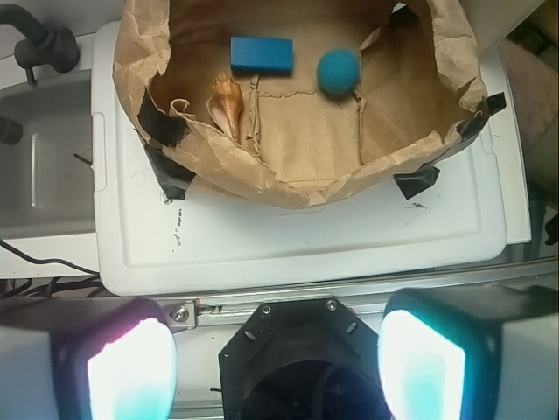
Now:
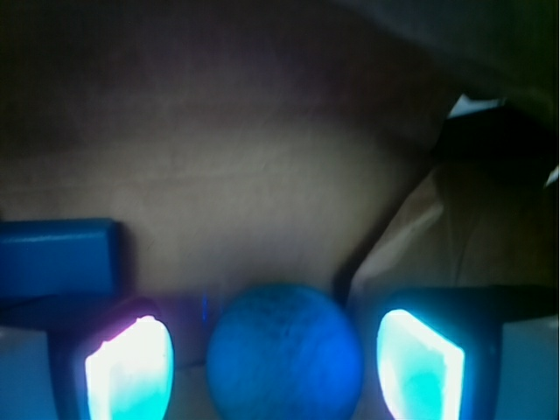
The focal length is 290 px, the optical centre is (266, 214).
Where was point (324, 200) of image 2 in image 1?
[349, 41]
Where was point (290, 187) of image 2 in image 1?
[337, 37]
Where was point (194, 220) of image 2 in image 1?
[308, 46]
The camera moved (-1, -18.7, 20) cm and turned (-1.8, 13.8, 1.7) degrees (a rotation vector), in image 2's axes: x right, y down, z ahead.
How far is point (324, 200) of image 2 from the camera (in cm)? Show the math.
Match in image 1: (349, 41)
Lens distortion: too large to triangulate
Depth ≈ 9.8 cm
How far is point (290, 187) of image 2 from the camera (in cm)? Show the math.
Match in image 1: (337, 37)
Lens distortion: too large to triangulate
Depth ≈ 9.5 cm
